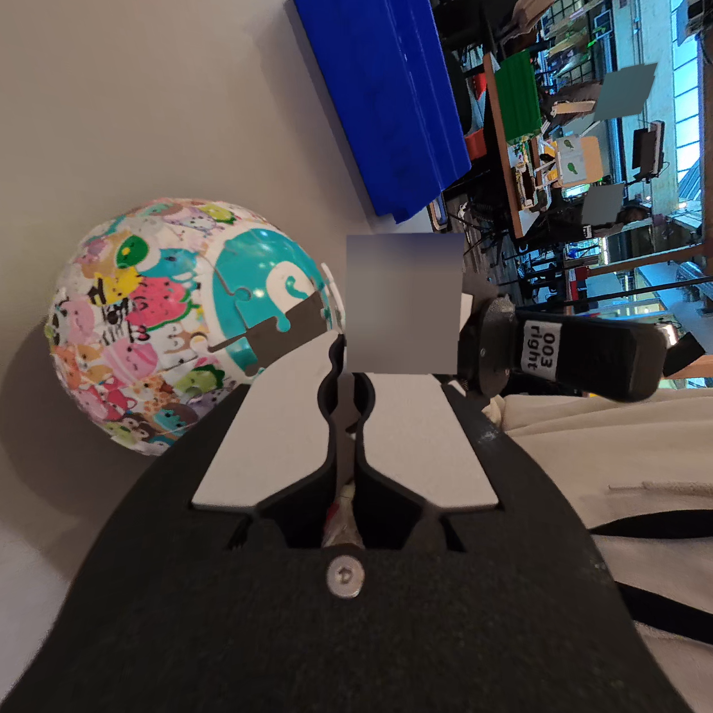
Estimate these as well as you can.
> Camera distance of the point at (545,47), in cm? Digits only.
409.1
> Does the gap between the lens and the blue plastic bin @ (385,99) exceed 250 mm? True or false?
True
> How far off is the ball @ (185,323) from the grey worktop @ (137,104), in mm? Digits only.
216
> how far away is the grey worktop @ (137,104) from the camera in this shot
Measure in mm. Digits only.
215
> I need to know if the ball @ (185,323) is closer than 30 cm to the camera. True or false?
True
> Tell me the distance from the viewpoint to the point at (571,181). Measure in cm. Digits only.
206.0
